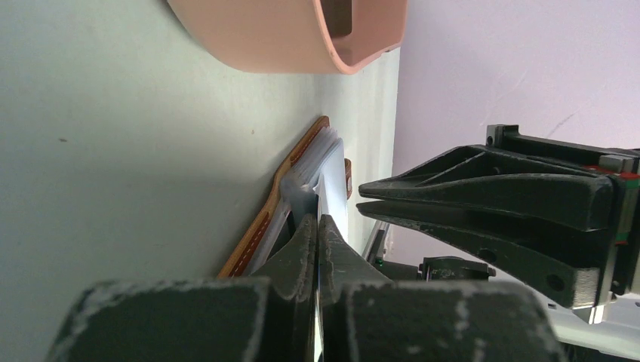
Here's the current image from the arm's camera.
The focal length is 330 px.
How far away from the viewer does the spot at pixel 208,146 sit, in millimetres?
Somewhere near 103 mm.
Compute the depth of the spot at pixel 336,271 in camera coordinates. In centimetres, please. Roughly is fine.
About 8 cm.
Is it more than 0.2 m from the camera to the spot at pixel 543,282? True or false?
False.
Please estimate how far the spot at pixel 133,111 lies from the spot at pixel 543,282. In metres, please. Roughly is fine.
Approximately 0.18 m.
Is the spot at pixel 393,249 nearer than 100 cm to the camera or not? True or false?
True.
